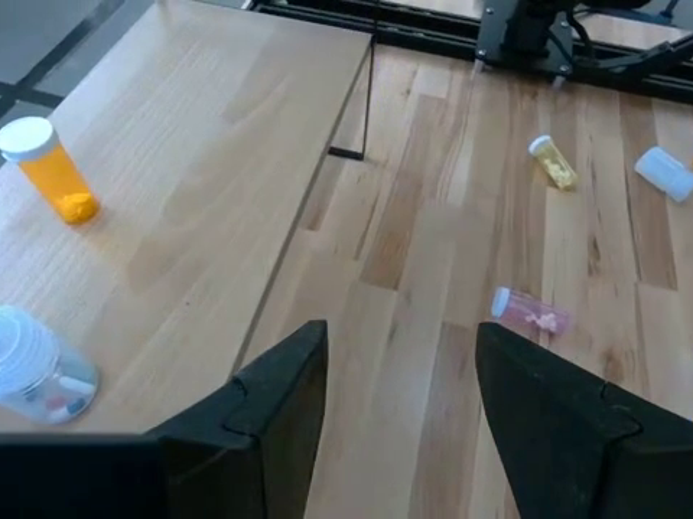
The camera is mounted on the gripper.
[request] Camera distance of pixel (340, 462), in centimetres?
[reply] 35.5
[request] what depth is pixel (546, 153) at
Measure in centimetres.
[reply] 51.7
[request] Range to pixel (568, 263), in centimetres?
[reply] 45.4
